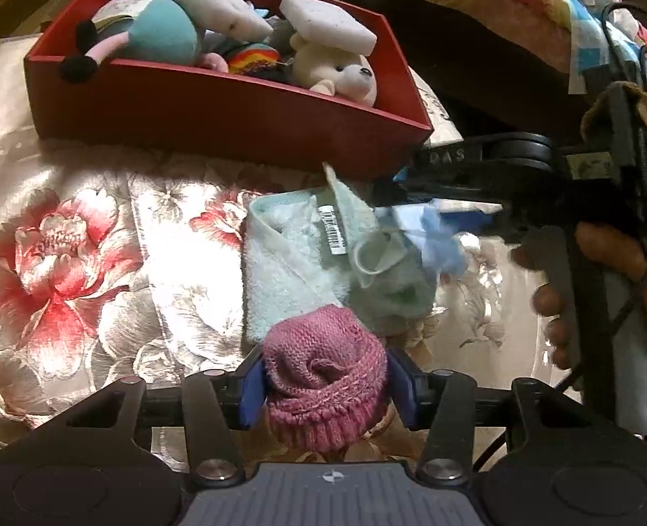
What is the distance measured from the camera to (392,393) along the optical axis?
125 mm

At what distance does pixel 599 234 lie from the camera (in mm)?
141

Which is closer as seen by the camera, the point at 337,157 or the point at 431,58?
the point at 337,157

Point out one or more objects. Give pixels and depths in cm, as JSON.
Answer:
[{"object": "teal plush toy", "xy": [164, 33], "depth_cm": 19.1}, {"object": "pink knitted hat", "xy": [326, 383], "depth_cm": 12.3}, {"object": "red box", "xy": [231, 121], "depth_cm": 23.5}, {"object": "cream plush bear", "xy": [339, 69], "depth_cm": 27.8}, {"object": "pale green towel", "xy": [292, 260], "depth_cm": 23.1}, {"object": "flowered bench", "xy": [51, 280], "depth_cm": 17.8}]

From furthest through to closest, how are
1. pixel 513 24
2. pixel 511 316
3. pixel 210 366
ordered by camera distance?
pixel 513 24
pixel 511 316
pixel 210 366

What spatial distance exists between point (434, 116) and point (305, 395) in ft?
1.233

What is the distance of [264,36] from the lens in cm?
27.4

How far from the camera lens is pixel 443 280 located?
29.3 centimetres

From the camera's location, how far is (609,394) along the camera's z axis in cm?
12.9

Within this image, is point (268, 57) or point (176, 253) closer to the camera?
point (176, 253)

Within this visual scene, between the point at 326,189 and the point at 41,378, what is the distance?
0.721 ft

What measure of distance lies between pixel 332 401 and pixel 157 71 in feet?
0.651

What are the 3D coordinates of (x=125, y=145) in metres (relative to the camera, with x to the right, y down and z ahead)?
(-0.139, -0.082, 0.235)

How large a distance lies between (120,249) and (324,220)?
12.9 centimetres

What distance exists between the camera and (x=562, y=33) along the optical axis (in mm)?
477

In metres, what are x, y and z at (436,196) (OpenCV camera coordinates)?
(0.064, -0.038, 0.209)

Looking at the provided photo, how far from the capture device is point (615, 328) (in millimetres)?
133

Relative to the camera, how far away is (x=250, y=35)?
25.5 cm
